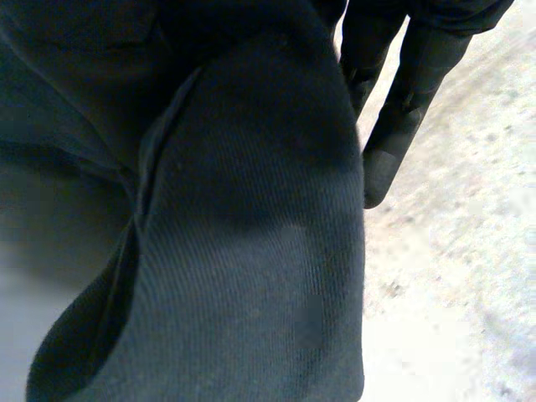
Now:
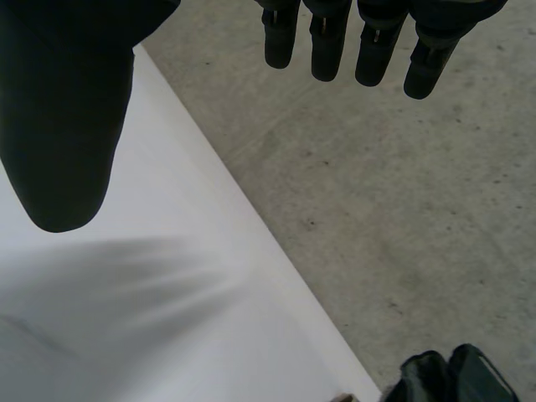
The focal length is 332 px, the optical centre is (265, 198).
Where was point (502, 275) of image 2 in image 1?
out of view
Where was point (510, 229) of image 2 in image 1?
out of view
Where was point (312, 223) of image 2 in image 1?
[397, 287]
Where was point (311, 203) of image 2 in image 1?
[394, 265]
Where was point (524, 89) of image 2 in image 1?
out of view
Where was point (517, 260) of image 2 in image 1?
out of view
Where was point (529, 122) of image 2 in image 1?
out of view
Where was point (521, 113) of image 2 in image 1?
out of view
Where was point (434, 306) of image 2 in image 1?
out of view
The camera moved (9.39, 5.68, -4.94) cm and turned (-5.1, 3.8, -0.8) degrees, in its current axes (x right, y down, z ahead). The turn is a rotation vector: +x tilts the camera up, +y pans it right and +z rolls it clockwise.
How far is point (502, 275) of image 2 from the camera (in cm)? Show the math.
Same point in image 1: out of view, so can't triangulate
Estimated depth ≈ 53.2 cm
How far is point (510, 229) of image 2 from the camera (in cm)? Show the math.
Same point in image 1: out of view, so can't triangulate
Estimated depth ≈ 53.3 cm
